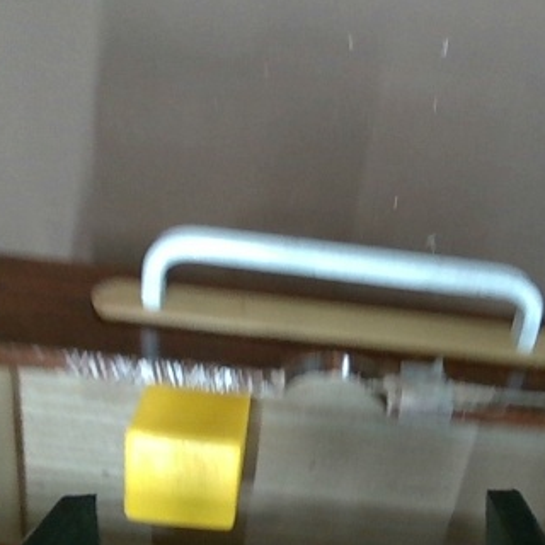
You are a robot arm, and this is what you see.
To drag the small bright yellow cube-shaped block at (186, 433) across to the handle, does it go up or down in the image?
up

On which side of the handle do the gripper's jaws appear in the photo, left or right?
right

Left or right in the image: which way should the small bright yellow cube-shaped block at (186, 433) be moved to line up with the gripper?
right

